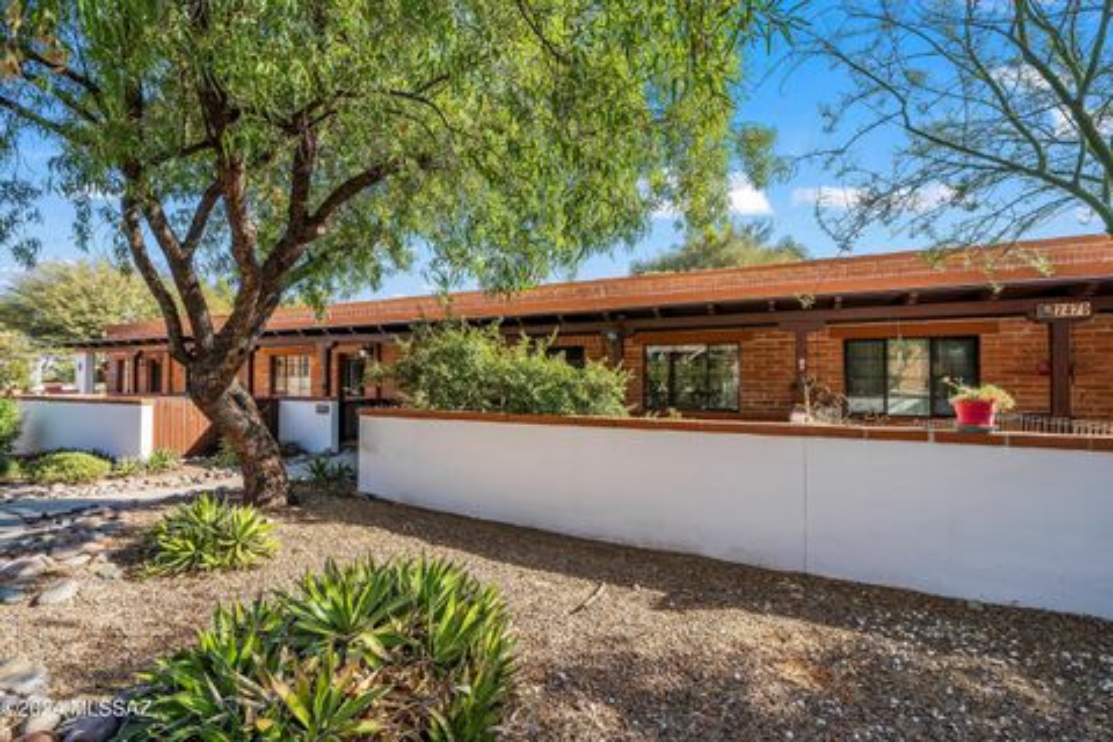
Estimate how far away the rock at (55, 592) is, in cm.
483.2
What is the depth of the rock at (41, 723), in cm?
304.1
